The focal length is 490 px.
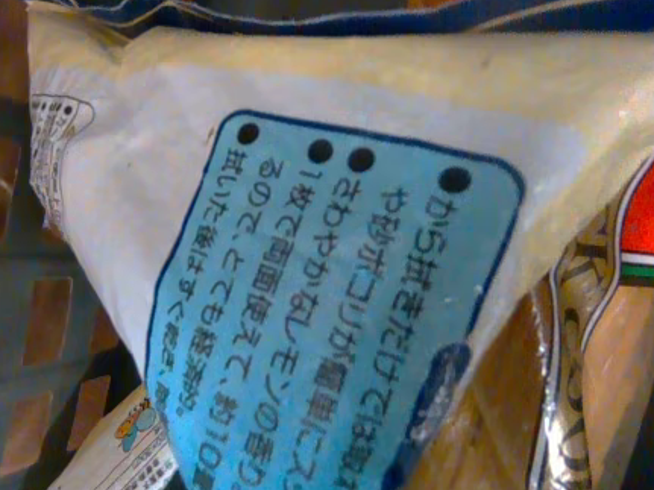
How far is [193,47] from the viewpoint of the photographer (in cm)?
8.4

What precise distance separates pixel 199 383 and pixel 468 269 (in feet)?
0.130

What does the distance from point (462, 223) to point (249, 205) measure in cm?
3.0

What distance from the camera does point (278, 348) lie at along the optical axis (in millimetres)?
67

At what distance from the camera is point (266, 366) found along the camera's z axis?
0.067m

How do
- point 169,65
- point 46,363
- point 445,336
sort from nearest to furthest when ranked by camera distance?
point 445,336
point 169,65
point 46,363

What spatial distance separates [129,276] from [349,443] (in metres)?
0.043

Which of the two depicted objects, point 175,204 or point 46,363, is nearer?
point 175,204

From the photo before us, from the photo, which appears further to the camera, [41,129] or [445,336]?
[41,129]

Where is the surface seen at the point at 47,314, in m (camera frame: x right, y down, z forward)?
(-0.085, 0.021, 0.142)

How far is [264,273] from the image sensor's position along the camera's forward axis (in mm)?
69

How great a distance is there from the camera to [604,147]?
64mm

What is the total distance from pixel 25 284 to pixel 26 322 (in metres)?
0.012

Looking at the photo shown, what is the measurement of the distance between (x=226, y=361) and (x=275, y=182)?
0.027 meters

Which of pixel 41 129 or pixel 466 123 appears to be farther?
pixel 41 129

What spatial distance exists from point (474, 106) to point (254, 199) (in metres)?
0.033

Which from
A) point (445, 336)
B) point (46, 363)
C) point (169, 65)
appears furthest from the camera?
point (46, 363)

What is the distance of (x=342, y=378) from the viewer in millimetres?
64

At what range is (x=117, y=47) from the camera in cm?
9.5

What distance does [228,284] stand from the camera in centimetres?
7.0

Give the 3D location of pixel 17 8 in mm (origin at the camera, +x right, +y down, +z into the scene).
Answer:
(-77, -59, 114)

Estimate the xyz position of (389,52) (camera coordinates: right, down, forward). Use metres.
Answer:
(0.009, -0.028, 0.072)

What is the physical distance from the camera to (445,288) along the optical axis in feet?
0.207
